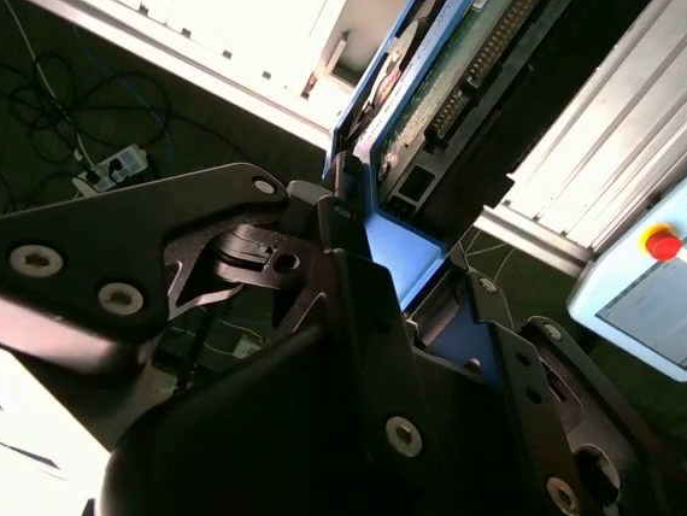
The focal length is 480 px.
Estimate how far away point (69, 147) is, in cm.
136.2
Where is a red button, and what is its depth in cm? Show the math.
Location: (663, 245)
Edge pixels: (654, 258), (671, 233)
Span in the image = sqrt((671 - 654)^2 + (258 - 233)^2) = 30 px
True span: about 2.9 cm
Depth = focal length * true span / span in the image = 480 * 2.9 / 30 = 46.4 cm
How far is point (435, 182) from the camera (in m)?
0.129
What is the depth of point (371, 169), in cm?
15.1
